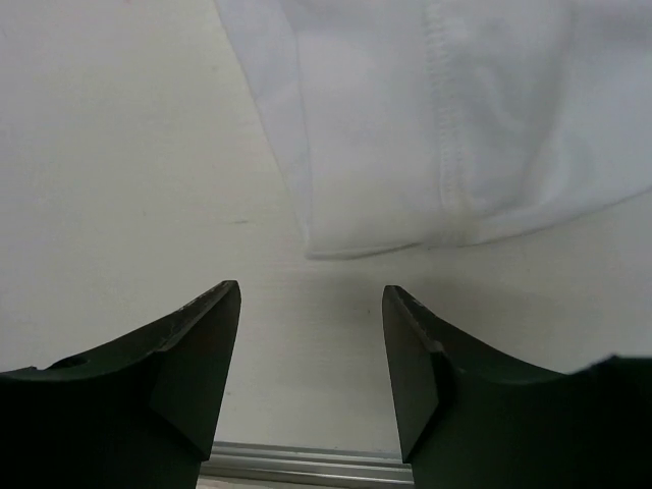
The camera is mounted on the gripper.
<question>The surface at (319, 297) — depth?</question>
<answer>approximately 230 millimetres</answer>
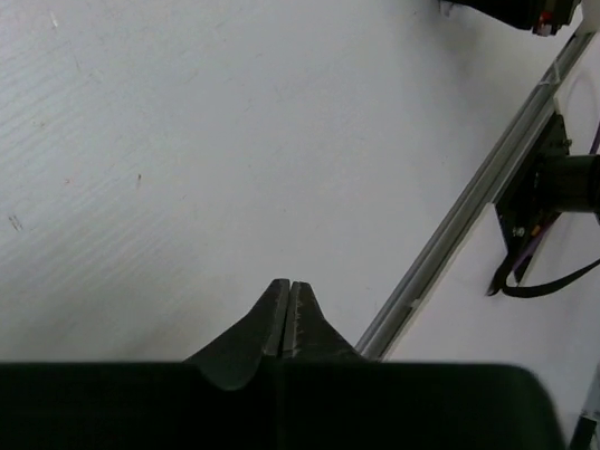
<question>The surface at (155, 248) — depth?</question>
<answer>approximately 212 millimetres</answer>
